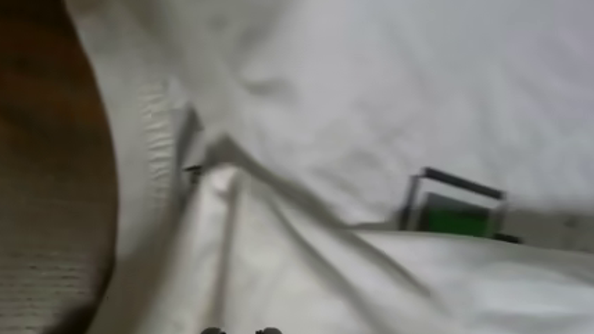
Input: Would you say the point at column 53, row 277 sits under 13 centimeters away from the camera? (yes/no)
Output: no
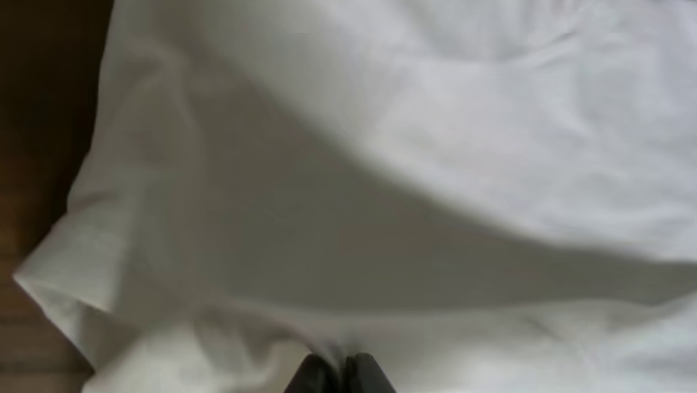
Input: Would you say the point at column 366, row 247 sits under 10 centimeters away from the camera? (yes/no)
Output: no
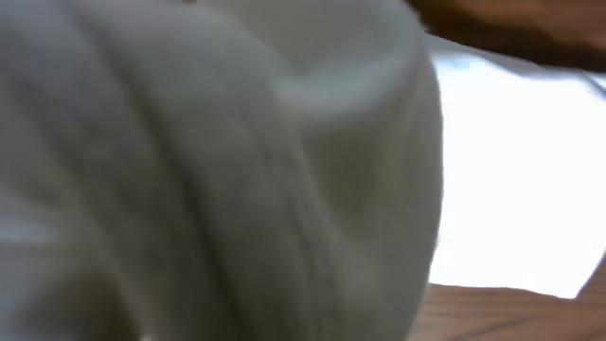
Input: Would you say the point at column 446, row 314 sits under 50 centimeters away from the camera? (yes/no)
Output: yes
